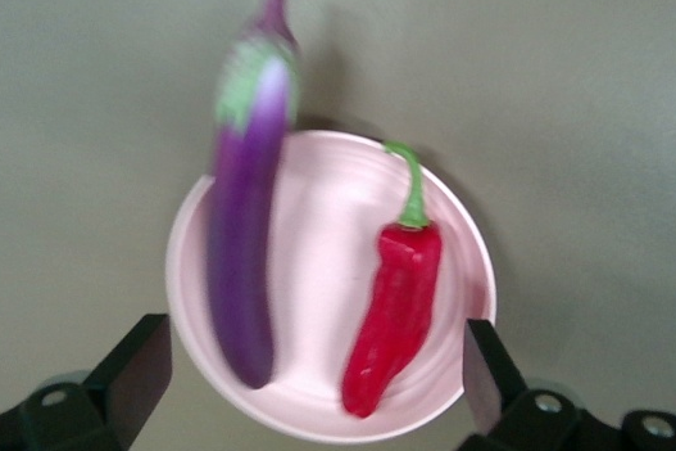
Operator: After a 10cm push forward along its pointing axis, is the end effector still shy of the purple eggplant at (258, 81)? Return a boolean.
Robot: false
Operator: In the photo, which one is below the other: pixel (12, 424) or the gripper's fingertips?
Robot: In the photo, pixel (12, 424) is below the gripper's fingertips.
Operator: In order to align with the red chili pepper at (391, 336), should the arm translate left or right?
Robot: Hmm, right.
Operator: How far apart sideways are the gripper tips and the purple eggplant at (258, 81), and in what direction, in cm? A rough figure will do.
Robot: Probably 3cm left.
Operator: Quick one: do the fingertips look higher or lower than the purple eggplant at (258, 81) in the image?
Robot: The fingertips are lower in the image.
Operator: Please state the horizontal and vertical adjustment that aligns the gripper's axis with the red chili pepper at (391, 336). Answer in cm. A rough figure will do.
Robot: Go 3cm right and 5cm down.
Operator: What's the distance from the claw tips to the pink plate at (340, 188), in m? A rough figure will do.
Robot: 0.14m in a straight line.
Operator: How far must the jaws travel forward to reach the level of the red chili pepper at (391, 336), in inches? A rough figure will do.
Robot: The red chili pepper at (391, 336): 4in.
